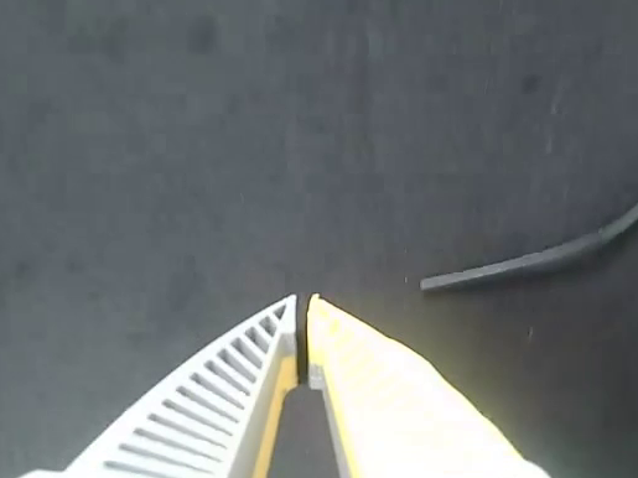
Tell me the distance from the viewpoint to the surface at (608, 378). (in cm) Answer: 18.9 centimeters
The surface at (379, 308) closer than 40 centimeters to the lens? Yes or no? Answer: yes
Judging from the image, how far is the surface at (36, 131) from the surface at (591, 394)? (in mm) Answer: 225 millimeters
